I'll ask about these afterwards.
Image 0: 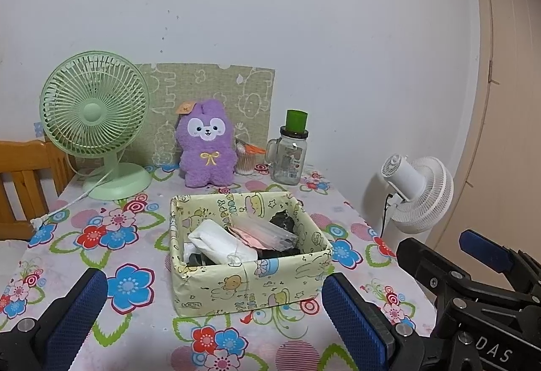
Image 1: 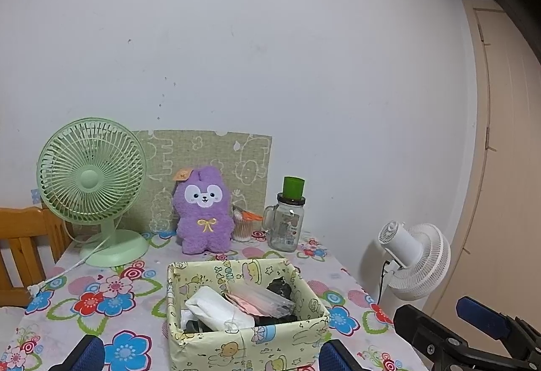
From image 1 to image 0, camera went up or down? down
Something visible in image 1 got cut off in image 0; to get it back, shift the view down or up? up
